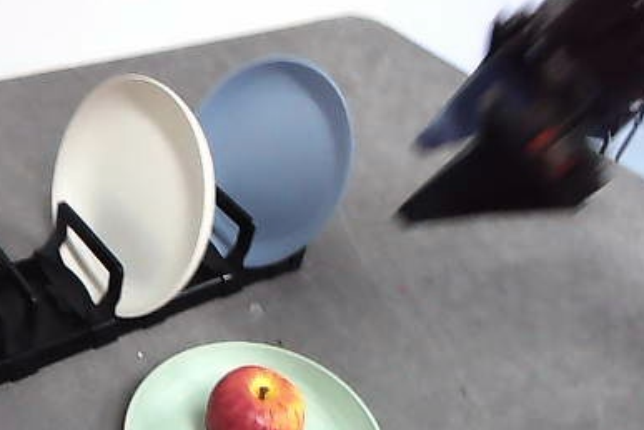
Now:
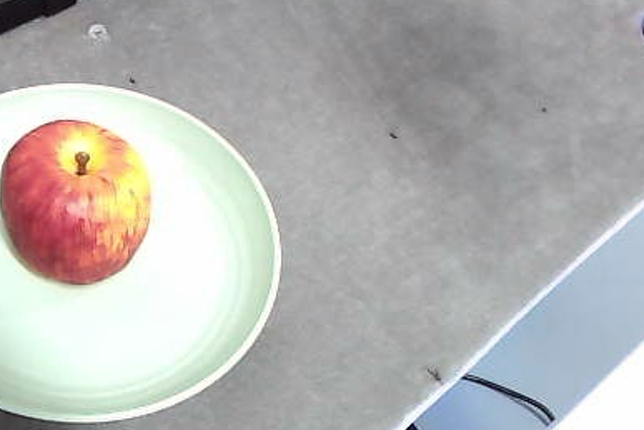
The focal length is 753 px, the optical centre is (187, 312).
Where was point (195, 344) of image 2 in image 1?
out of view
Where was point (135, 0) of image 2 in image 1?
[280, 290]
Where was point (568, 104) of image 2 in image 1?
[593, 379]
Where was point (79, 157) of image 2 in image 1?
[262, 389]
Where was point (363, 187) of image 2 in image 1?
[443, 426]
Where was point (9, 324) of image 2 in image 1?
out of view
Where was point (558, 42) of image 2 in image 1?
[583, 335]
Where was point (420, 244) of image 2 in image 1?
out of view
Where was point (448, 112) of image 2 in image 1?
[503, 379]
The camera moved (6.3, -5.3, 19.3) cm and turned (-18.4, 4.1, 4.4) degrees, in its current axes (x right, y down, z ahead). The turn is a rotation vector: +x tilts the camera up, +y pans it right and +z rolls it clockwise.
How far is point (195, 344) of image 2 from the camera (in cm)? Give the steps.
Same point in image 1: out of view, so can't triangulate
Estimated depth ≈ 37.8 cm
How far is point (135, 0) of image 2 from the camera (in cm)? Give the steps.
Same point in image 1: (280, 290)
Lens distortion: small
Corrected for the turn = (280, 290) rotated by (18.4, -4.1, -4.4) degrees = (218, 32)
Disparity in x = 218 - 135 = 83 px
Pixels from centre = 218 - 187 = 31 px
Depth = (focal length · move right - pixels from centre · move ahead) / disparity = (753 · 6.3 - 31 · 19.3) / 83 = (4743.9 - 598.3) / 83 = 4145.6 / 83 = 49.9 cm
